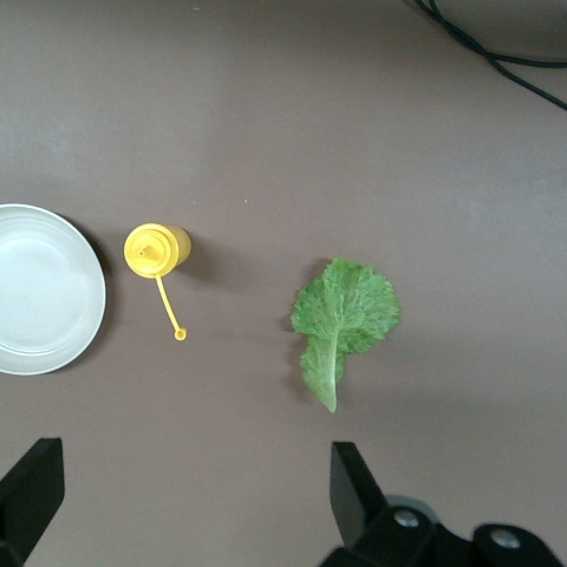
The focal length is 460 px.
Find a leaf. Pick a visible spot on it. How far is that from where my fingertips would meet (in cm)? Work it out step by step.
Where the fingertips would meet: at (200, 451), depth ≈ 16.4 cm
Leaf: at (347, 310), depth ≈ 52.7 cm
Ahead = object depth − fingertip depth = 52.7 − 16.4 = 36.3 cm
Right of the fingertips ≈ 14.6 cm
Down from the fingertips ≈ -3.1 cm
Distance = √(ahead² + right² + down²) = √(36.3² + 14.6² + (-3.1)²) = 39.2 cm
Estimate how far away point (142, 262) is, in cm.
39.1
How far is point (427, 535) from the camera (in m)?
0.10
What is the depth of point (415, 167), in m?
0.52
